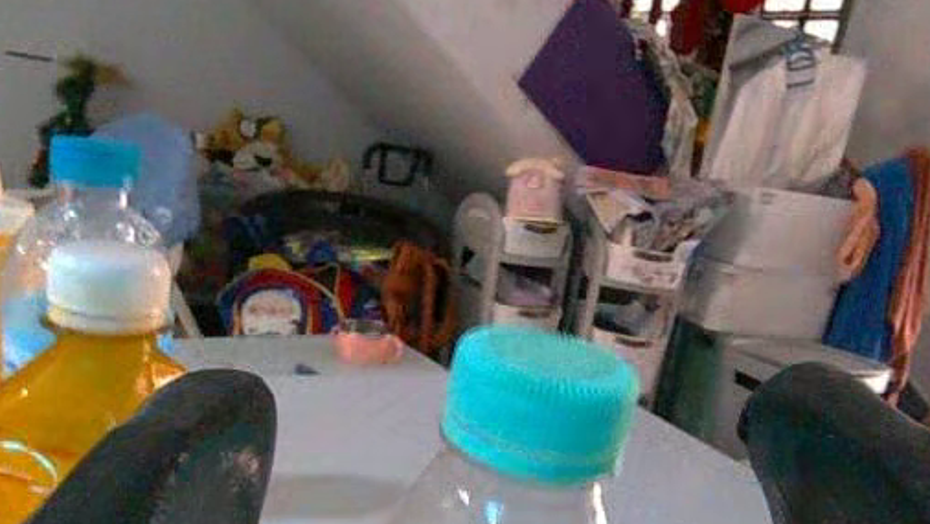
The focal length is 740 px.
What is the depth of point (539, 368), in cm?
10.2
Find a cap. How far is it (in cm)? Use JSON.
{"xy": [539, 405], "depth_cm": 9.9}
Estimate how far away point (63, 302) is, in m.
0.184
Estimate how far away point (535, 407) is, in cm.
9.9
